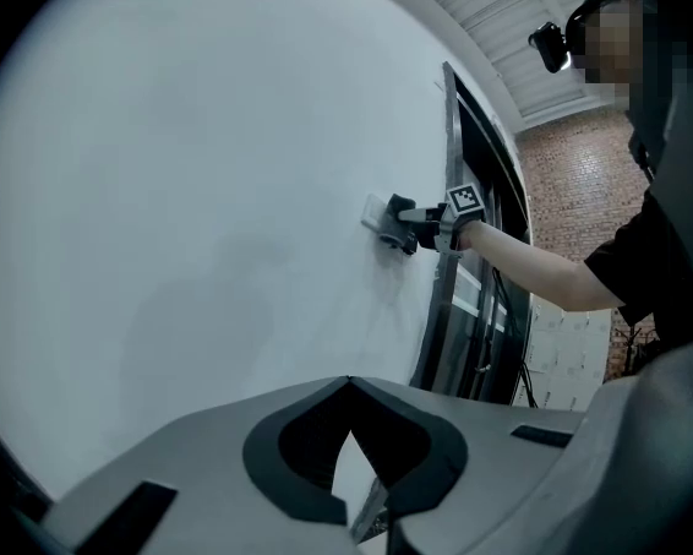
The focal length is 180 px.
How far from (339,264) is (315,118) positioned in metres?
0.352

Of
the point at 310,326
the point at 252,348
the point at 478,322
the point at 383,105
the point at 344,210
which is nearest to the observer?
the point at 252,348

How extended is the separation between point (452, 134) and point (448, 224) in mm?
687

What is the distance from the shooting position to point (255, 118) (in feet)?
0.943

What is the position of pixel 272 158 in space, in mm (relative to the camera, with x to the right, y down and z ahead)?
(-145, -230, 312)

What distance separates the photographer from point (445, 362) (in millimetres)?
884

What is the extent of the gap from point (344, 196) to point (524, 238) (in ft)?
8.098

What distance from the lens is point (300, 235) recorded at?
341 millimetres

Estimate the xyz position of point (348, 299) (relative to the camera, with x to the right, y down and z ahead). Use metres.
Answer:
(0.004, 0.046, 0.388)

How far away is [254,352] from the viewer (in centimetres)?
28.9

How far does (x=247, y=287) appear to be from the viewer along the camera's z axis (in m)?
0.291

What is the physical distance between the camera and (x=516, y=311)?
1506 millimetres

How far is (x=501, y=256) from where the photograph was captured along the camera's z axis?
29.9 centimetres

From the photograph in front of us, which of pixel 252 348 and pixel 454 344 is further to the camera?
pixel 454 344

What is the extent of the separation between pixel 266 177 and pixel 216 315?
0.259m

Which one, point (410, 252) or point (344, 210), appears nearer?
point (344, 210)

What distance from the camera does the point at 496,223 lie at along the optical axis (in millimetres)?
1255

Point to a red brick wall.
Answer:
(574,177)
